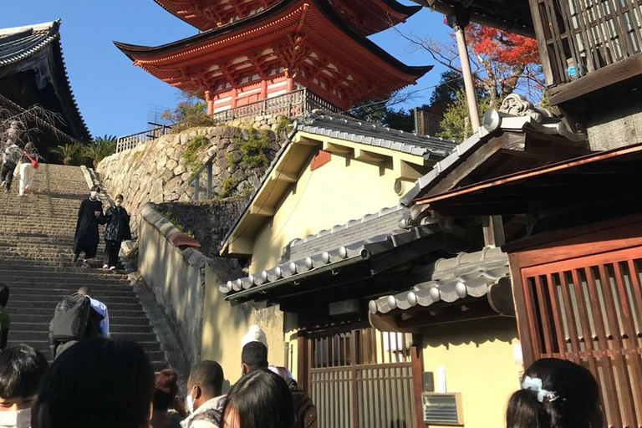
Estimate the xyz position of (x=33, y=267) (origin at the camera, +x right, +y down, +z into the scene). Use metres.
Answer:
(-6.38, 1.20, 11.66)

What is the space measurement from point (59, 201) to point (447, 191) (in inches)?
670

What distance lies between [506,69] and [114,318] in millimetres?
16719

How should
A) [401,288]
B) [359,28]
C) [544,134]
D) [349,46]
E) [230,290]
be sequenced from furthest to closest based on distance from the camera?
[359,28]
[349,46]
[230,290]
[401,288]
[544,134]

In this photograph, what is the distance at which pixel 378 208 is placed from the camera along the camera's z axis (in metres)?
8.18

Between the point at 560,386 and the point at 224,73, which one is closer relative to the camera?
the point at 560,386

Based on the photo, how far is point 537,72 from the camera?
66.1 feet

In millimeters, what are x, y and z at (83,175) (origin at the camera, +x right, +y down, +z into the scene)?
(-10741, -1756, 23719)

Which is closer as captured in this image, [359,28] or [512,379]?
[512,379]

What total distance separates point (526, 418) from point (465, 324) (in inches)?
117

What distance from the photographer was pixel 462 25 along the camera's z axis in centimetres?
670

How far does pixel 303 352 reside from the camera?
663cm

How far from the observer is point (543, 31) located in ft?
17.1

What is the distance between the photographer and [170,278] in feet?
35.1

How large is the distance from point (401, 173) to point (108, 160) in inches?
861

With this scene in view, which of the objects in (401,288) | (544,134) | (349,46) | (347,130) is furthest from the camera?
(349,46)

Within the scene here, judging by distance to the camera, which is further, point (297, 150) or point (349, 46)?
point (349, 46)

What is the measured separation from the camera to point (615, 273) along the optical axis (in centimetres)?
357

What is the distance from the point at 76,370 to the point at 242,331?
659 cm

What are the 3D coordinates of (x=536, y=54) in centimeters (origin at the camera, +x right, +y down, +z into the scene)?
(767, -567, 1870)

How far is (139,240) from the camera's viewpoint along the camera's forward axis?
45.8ft

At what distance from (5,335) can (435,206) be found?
5.22 meters

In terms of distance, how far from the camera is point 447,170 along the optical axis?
15.5 ft
